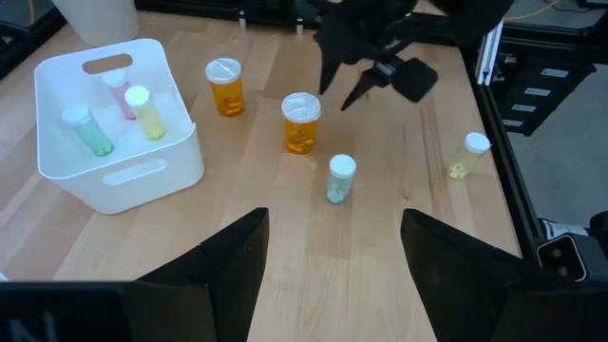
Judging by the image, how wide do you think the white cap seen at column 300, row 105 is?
It measures about 45 mm.
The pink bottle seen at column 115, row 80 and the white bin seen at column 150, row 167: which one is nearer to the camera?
I'd say the white bin.
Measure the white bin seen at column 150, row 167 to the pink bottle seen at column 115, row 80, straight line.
approx 147 mm
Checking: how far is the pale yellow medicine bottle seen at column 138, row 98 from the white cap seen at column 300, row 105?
It's about 184 mm.
